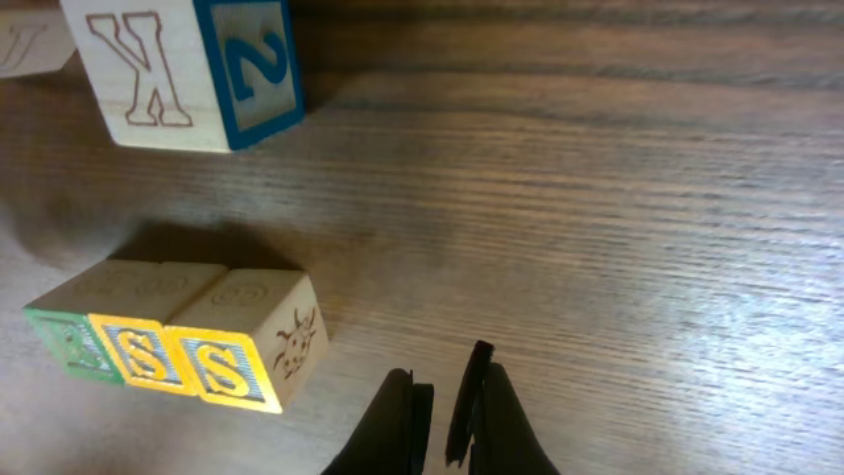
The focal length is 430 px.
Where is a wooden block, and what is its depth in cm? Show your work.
Pixel: (129, 329)
Endpoints: (134, 384), (164, 263)
Size in pixels = √((164 − 134)² + (384 − 263)²) = 125 px
Actual size ≈ 4.0 cm
Depth = focal length × actual size ÷ size in pixels = 430 × 4.0 ÷ 125 = 13.8 cm
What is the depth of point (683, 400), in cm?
11.8
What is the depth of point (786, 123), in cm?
8.2
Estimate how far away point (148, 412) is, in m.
0.215
